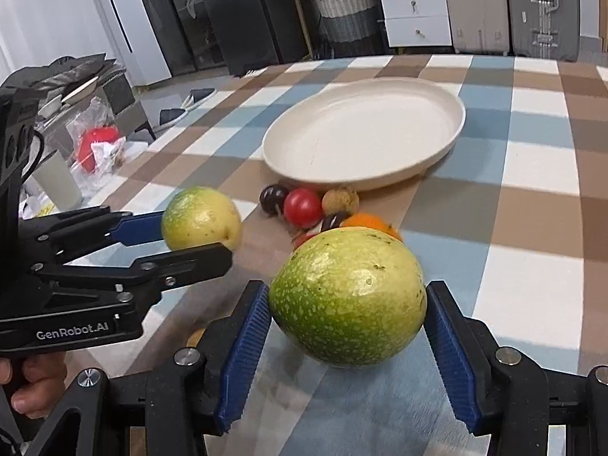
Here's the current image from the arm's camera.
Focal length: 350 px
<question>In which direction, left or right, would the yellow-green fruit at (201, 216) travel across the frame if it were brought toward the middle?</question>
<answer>right</answer>
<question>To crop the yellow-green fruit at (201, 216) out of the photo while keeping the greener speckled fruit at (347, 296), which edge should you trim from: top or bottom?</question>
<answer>top</answer>
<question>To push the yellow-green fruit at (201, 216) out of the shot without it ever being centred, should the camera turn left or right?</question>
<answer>right</answer>
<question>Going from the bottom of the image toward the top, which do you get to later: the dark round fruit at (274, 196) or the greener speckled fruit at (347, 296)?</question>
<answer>the dark round fruit</answer>
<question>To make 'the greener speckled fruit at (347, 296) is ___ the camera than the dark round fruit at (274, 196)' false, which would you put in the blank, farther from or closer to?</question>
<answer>farther from</answer>
